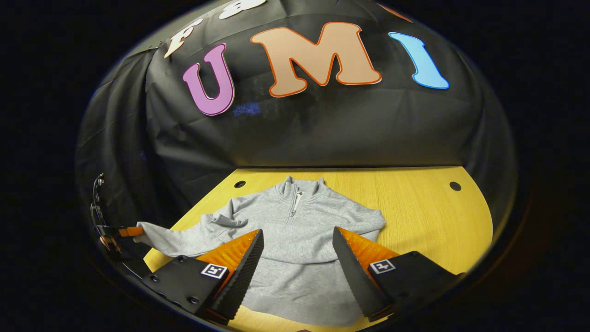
* **camera range to the point at column 209, row 222:** 372 millimeters
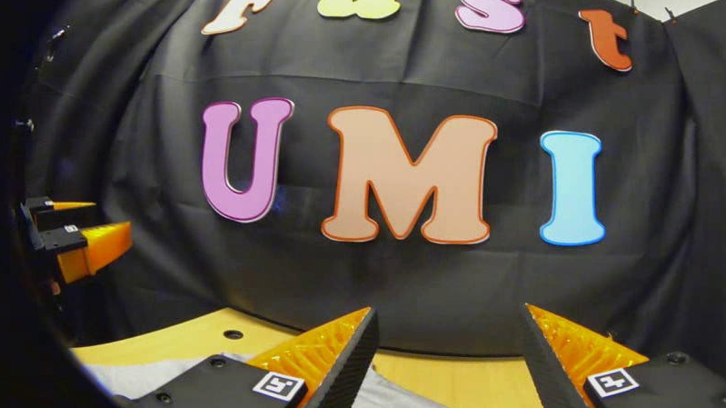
* **camera range to the point at column 281, row 283:** 696 millimeters
